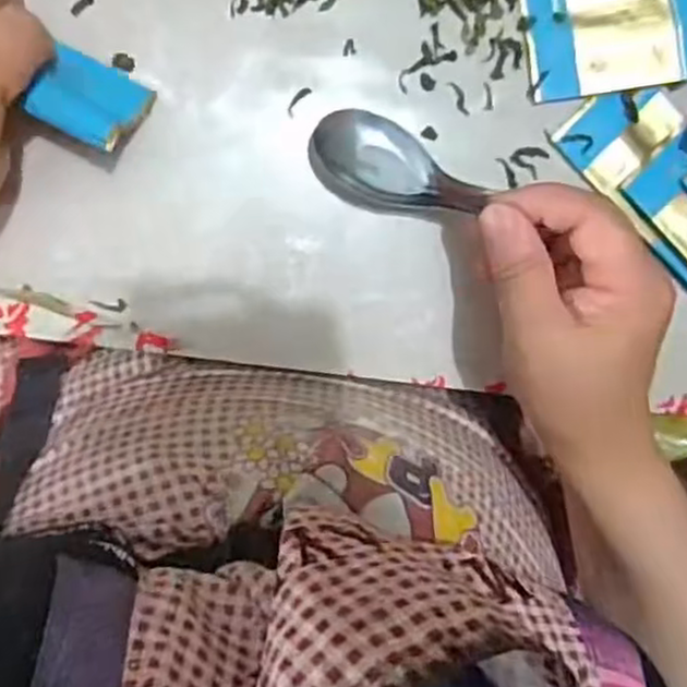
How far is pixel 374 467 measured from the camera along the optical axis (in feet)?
1.055

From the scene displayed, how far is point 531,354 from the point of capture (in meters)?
0.310

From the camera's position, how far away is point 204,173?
1.141 feet

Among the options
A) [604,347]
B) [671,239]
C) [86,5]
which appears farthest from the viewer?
[671,239]

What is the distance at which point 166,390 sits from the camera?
1.164ft

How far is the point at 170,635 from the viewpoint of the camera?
0.786 ft

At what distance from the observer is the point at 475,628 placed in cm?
20.6

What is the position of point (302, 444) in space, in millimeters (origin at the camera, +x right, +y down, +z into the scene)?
(-17, 40, 319)

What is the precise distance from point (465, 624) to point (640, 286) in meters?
0.155

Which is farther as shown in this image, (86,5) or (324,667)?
(86,5)

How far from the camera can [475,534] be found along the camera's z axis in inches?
13.31

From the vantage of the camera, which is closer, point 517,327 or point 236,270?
point 517,327

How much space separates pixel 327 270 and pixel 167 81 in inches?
4.27

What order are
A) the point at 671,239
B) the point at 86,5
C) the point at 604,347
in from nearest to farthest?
the point at 604,347, the point at 86,5, the point at 671,239

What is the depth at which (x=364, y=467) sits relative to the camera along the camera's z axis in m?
0.318

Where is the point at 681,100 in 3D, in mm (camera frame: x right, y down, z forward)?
(157, -113, 369)

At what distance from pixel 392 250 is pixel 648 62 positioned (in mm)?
143

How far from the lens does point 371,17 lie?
34.8cm

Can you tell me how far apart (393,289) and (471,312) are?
39 millimetres

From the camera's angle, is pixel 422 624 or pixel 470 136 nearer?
pixel 422 624

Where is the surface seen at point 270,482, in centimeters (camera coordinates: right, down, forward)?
(-2.8, 5.4, 30.8)

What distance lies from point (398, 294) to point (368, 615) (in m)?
0.185

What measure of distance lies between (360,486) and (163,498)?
77 millimetres
